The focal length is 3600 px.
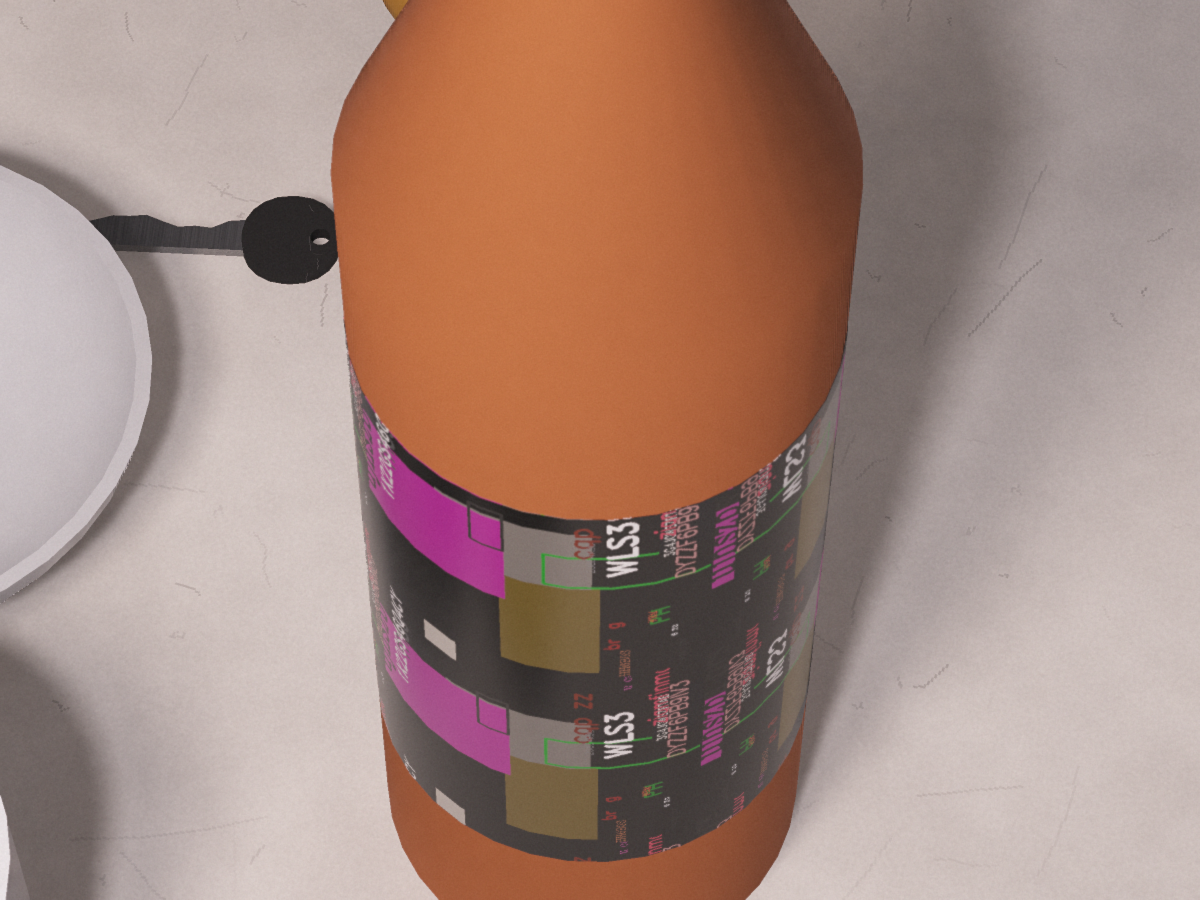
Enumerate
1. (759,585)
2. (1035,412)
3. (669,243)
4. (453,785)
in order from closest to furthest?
(669,243) < (759,585) < (453,785) < (1035,412)

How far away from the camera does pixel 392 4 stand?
728mm

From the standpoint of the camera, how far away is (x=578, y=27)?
463 millimetres

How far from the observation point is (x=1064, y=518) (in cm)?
70.1

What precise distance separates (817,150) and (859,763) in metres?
0.202

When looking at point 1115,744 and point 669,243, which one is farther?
point 1115,744

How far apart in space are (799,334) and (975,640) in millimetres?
192

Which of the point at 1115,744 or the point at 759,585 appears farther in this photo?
the point at 1115,744

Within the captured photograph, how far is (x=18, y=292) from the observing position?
28.05 inches

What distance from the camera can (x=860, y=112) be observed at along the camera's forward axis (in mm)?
755

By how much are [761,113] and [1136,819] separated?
228 millimetres

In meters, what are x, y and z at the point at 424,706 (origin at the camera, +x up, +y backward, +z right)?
(-0.042, -0.594, -0.029)

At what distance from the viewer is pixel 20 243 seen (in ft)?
2.328

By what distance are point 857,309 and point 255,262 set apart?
0.401 ft

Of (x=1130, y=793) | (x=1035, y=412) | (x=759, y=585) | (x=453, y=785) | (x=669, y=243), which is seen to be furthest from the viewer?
(x=1035, y=412)

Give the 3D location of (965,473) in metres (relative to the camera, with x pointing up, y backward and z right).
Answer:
(-0.005, -0.706, 0.072)

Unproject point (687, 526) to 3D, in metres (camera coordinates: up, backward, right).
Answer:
(-0.011, -0.529, 0.013)

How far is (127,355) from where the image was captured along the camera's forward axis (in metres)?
0.688

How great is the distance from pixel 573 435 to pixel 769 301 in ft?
0.111

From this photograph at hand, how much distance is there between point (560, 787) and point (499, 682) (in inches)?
1.25

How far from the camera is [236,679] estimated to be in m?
0.680

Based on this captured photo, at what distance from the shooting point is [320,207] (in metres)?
0.737
